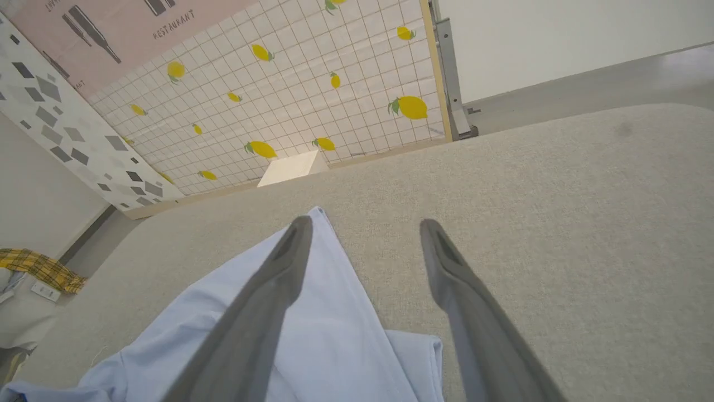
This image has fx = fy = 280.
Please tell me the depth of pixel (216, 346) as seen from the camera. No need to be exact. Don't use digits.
two inches
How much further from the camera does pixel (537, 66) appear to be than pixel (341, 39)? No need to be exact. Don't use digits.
five inches
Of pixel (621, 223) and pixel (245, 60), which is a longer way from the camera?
pixel (245, 60)
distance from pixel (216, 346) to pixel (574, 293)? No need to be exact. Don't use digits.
ten inches
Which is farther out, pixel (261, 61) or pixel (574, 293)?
pixel (261, 61)
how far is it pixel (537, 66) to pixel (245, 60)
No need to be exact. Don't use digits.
thirty-seven inches
